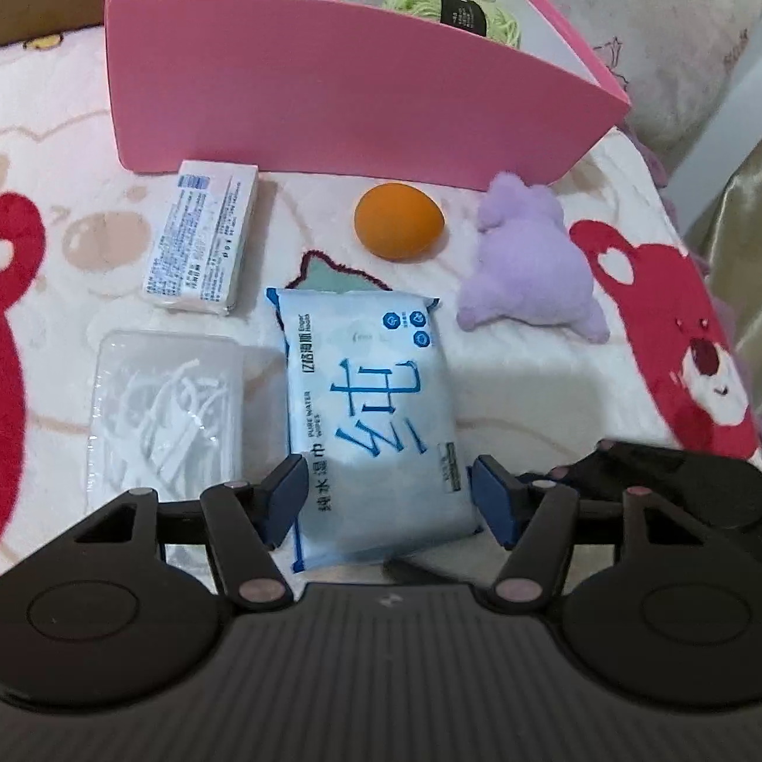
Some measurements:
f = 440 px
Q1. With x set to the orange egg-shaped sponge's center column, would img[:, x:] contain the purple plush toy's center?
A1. Yes.

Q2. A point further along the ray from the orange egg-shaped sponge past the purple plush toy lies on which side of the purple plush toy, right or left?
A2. Right.

